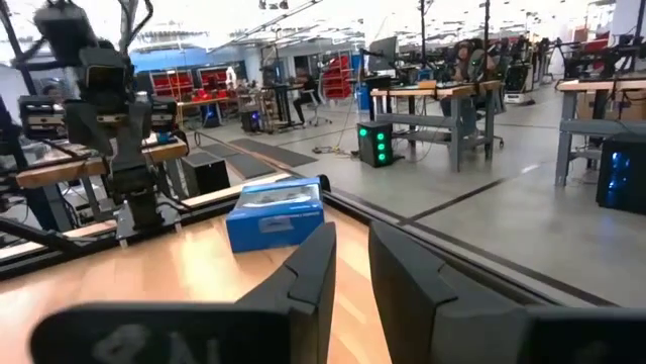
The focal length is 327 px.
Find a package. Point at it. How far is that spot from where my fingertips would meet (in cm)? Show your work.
Where the fingertips would meet: at (353, 235), depth ≈ 10.9 cm
Package: at (274, 215), depth ≈ 57.2 cm
Ahead = object depth - fingertip depth = 57.2 - 10.9 = 46.3 cm
Right of the fingertips ≈ -9.2 cm
Down from the fingertips ≈ 4.2 cm
Straight-line distance = √(ahead² + right² + down²) = √(46.3² + (-9.2)² + 4.2²) = 47.4 cm
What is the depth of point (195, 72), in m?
5.365
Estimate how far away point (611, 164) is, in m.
2.279
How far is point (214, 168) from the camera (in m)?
2.765
